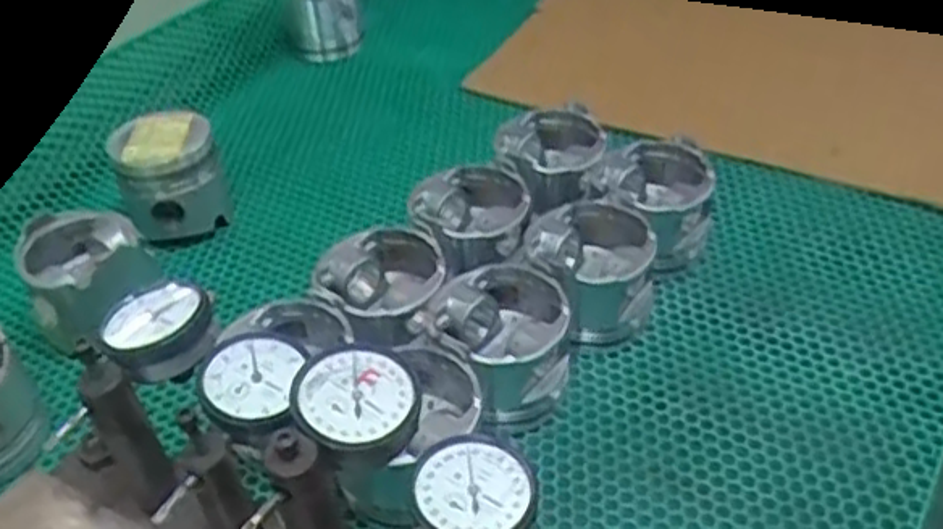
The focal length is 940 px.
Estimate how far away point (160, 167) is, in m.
0.842
